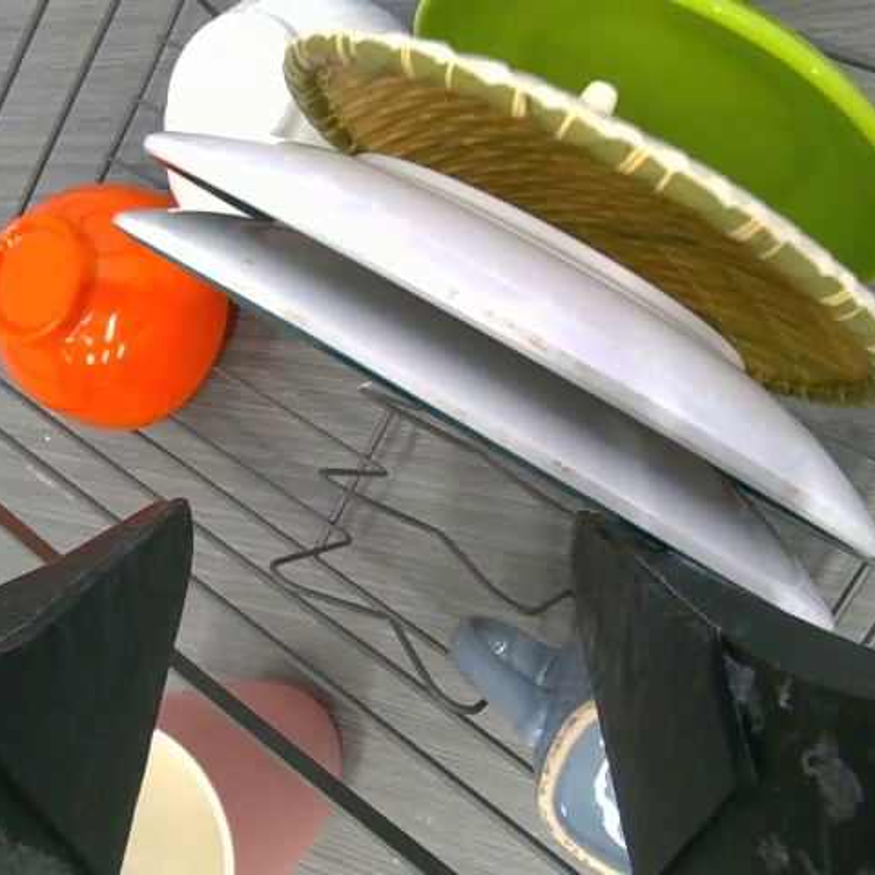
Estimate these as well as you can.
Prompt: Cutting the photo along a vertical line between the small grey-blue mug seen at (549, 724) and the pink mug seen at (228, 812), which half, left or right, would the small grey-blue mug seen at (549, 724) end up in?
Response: right

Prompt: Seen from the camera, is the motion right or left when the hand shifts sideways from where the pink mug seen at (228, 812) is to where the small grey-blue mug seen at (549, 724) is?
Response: right

